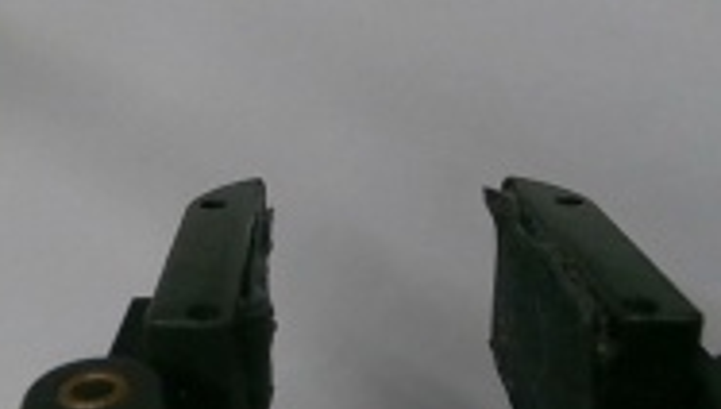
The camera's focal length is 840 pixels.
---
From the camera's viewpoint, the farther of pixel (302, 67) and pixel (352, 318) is pixel (302, 67).
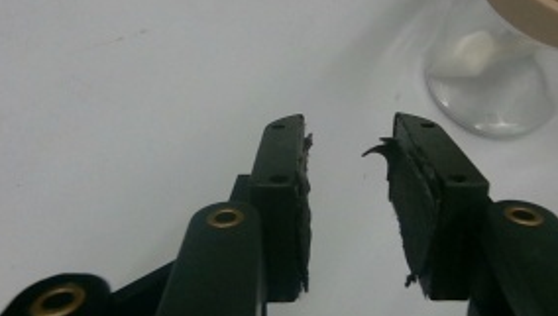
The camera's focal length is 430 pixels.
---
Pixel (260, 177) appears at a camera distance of 8.5 cm.
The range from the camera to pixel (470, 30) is 19.2 cm.
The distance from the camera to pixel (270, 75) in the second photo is 24.6 cm.
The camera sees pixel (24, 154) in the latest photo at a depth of 22.6 cm.
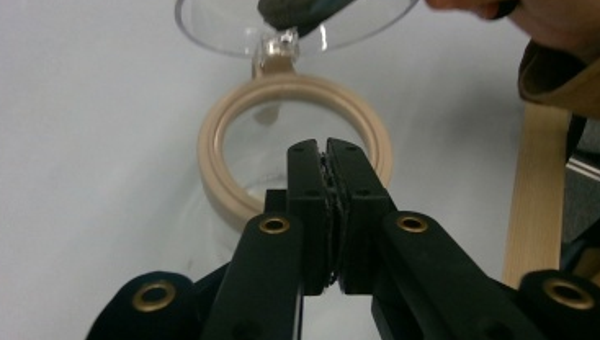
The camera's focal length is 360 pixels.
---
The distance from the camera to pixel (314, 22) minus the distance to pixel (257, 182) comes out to -8.0 cm.
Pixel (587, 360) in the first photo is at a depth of 7.2 cm.
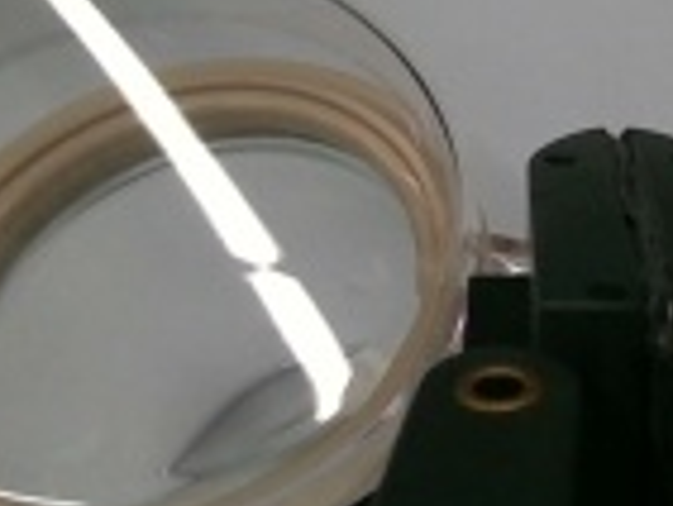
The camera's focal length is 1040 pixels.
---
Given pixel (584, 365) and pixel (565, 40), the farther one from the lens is pixel (565, 40).
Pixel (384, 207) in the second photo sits 21.2 cm from the camera.
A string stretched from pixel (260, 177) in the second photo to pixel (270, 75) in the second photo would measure 16.9 cm.
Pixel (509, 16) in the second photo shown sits 16.2 cm from the camera.
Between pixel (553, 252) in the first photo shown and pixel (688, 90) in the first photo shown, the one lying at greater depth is pixel (688, 90) in the first photo shown.
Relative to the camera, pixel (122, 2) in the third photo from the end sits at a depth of 27.0 cm.
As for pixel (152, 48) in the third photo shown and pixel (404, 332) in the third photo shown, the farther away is pixel (152, 48) in the third photo shown.
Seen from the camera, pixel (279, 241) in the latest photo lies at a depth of 25.3 cm.
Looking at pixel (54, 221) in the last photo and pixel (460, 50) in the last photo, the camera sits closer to pixel (54, 221) in the last photo.
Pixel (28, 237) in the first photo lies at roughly 15.0 cm from the camera.
